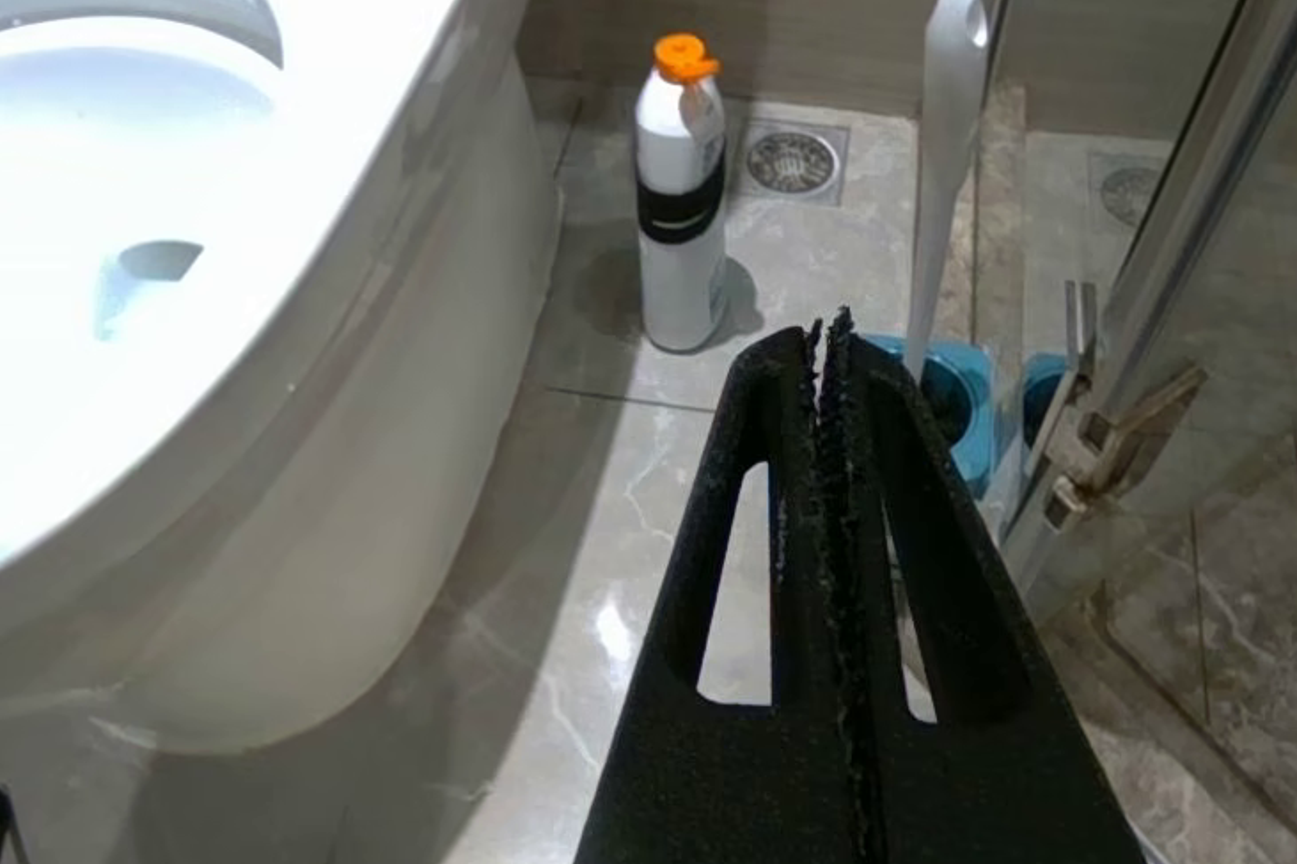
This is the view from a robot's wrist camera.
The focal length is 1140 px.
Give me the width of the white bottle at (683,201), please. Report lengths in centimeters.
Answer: 6.2 cm
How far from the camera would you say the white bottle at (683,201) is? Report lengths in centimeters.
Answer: 79.2 cm
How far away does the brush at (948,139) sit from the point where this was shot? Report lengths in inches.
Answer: 20.1 in
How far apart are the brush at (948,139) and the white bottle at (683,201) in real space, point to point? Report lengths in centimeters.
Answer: 30.8 cm
